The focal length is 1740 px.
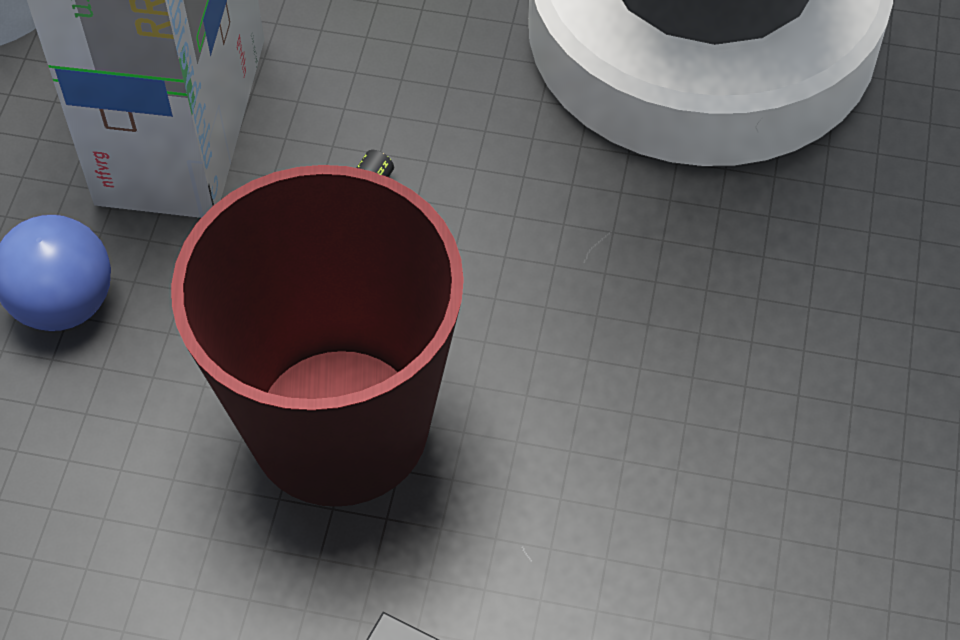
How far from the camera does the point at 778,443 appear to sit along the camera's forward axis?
20.38 inches

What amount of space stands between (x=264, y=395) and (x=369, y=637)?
0.069 meters

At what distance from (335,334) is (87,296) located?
7.5cm

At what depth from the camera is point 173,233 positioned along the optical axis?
559 millimetres

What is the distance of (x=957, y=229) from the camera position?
21.98 inches

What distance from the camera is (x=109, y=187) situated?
55.4 centimetres

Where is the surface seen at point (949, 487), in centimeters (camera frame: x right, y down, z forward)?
(13.7, 4.9, 51.0)

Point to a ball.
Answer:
[53,272]

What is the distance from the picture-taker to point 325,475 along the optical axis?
0.481m

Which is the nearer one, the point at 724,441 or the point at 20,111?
the point at 724,441

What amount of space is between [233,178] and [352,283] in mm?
85

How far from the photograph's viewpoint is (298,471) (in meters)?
0.482

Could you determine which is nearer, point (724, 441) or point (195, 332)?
point (195, 332)

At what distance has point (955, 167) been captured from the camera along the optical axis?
1.875 feet

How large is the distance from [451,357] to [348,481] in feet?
0.209

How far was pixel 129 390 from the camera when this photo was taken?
52.8 centimetres

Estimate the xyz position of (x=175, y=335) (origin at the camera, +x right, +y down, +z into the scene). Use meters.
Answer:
(-0.094, 0.005, 0.538)

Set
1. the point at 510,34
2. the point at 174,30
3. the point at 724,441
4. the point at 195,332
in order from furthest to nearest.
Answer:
the point at 510,34
the point at 724,441
the point at 174,30
the point at 195,332
